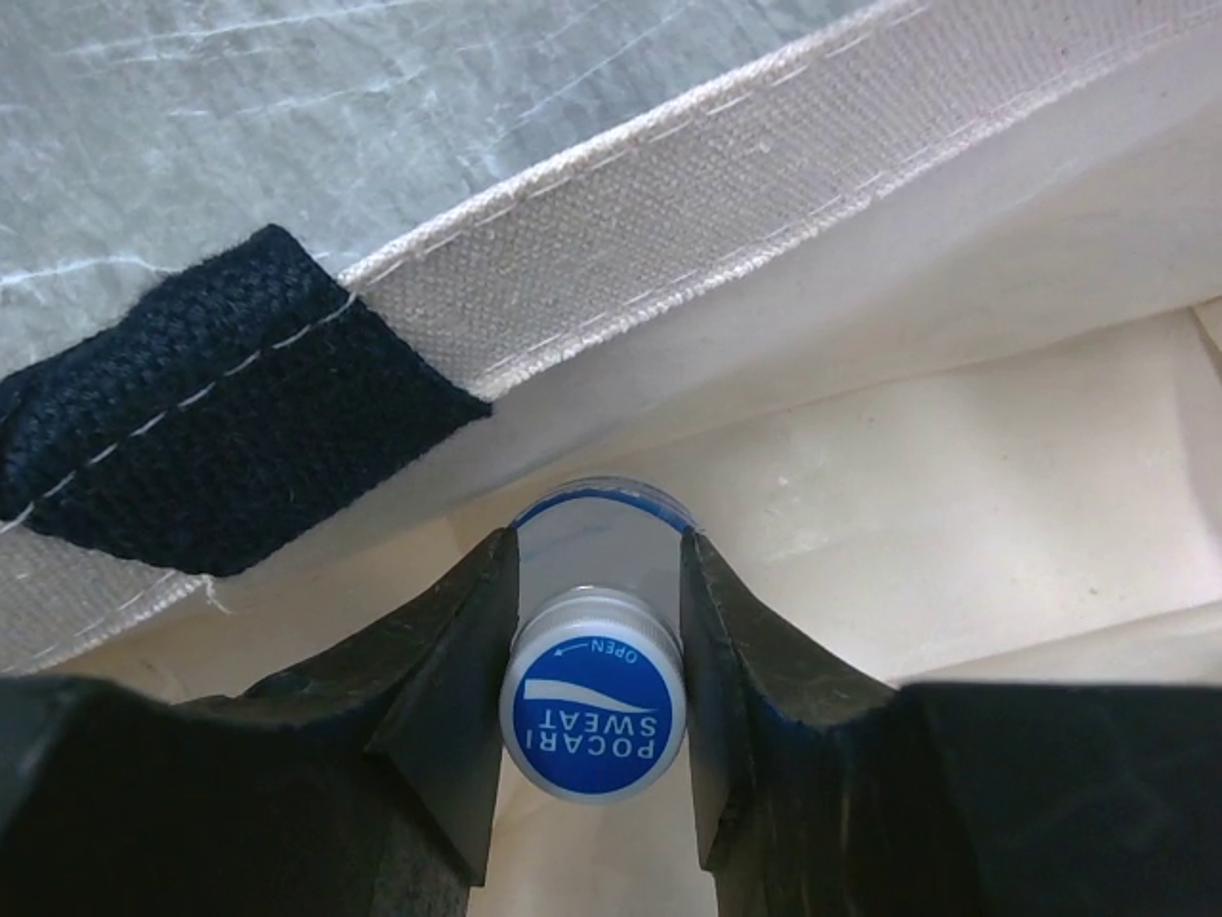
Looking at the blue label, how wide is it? Approx. 2.3 cm.
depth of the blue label Approx. 11.0 cm.
